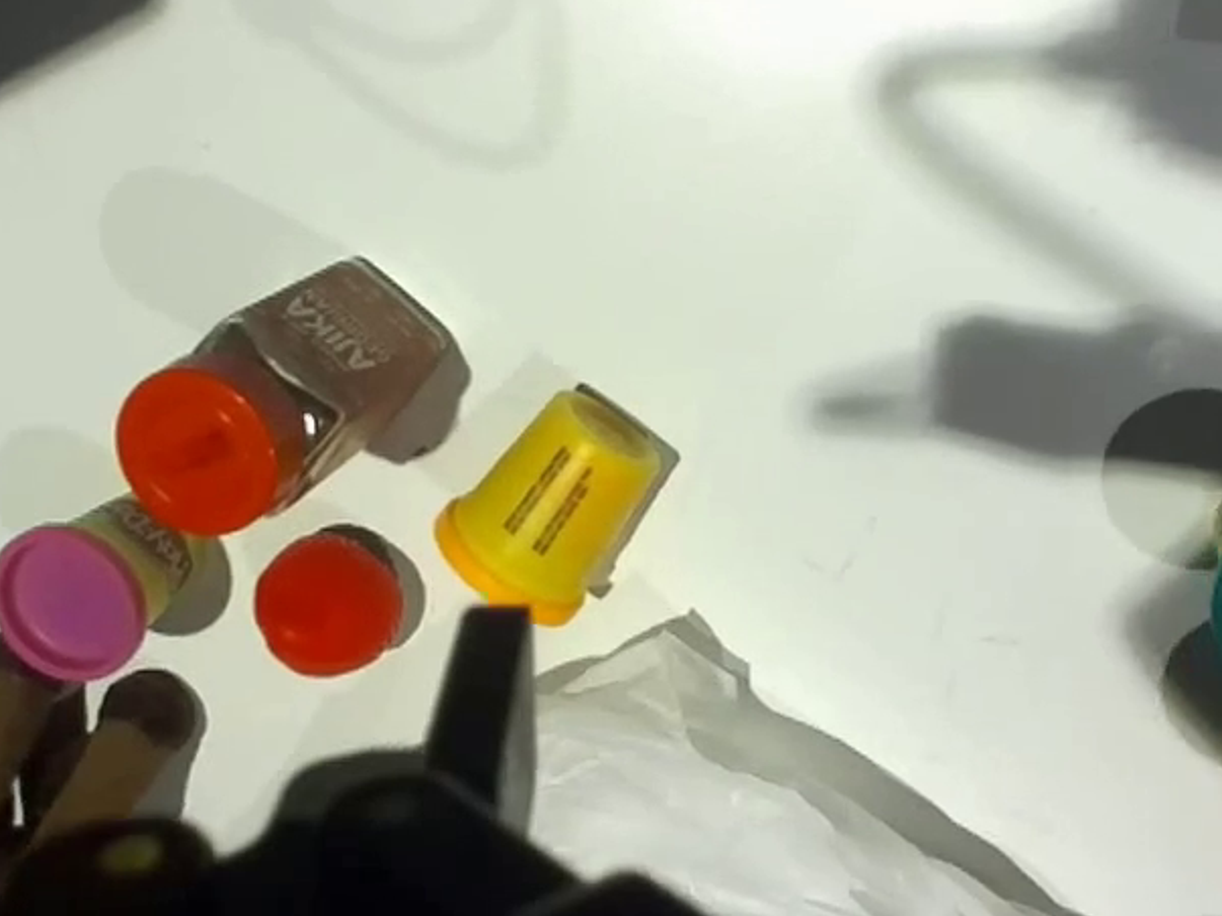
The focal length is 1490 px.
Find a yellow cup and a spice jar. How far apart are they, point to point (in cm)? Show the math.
Yellow cup: pixel (529, 529), depth ≈ 41.5 cm
Spice jar: pixel (258, 412), depth ≈ 36.4 cm
Gap in the image plane ≈ 7.0 cm
Depth gap = 41.5 − 36.4 = 5.1 cm
Total distance = √(gap in the image plane² + depth gap²) = √(7.0² + 5.1²) = 8.7 cm
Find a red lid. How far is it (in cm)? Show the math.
Pixel: (331, 604)
Opposite edges: (277, 658), (378, 556)
Size in the image = √((378 − 277)² + (658 − 556)²) = 144 px
Physical size ≈ 4.4 cm
Distance from the camera = focal length × physical size ÷ size in the image = 1490 × 4.4 ÷ 144 = 45.5 cm
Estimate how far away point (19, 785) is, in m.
0.50
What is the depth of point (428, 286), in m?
0.46
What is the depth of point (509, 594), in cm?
42.5
